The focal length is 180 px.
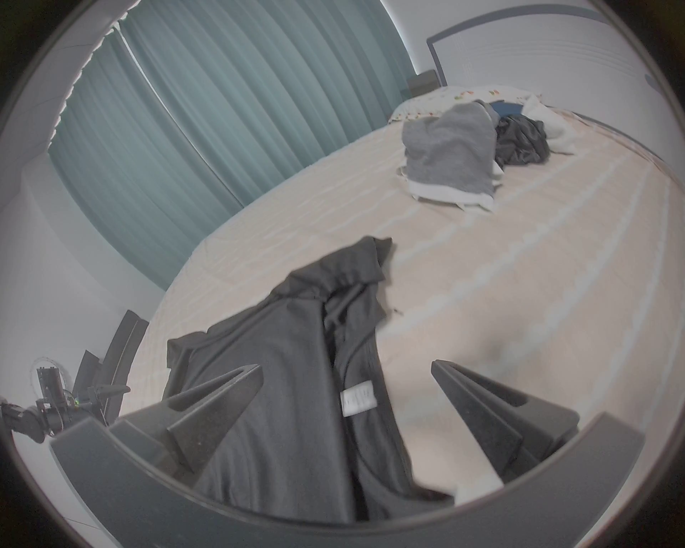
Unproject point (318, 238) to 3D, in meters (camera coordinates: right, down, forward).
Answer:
(-0.044, -0.066, 0.341)

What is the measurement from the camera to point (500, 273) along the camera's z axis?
14.8 cm

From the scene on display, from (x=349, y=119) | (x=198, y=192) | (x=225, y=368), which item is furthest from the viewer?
(x=198, y=192)

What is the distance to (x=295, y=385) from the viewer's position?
16.7cm

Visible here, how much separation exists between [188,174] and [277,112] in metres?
0.853

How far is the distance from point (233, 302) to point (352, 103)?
4.817ft

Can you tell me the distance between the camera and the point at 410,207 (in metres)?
0.275

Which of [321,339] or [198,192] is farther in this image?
[198,192]

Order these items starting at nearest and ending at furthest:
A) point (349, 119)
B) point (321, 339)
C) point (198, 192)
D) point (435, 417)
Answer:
point (435, 417)
point (321, 339)
point (349, 119)
point (198, 192)

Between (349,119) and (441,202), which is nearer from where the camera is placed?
(441,202)

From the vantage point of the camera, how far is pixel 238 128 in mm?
995

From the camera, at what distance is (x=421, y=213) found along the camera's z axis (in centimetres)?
25.4

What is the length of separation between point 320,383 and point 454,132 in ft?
1.175

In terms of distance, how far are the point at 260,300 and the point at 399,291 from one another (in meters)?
0.227

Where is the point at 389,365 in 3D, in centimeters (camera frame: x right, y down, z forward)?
(4.1, 7.9, 14.7)

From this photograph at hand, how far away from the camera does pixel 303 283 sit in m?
0.218

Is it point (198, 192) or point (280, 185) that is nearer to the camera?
point (280, 185)

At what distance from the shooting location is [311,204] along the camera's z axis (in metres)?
0.486

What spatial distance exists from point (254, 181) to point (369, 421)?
5.258 feet

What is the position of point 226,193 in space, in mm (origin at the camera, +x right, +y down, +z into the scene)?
(-941, -653, 1281)

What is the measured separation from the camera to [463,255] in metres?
0.180

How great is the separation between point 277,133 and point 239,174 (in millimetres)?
427

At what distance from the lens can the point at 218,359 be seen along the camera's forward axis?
0.248 meters
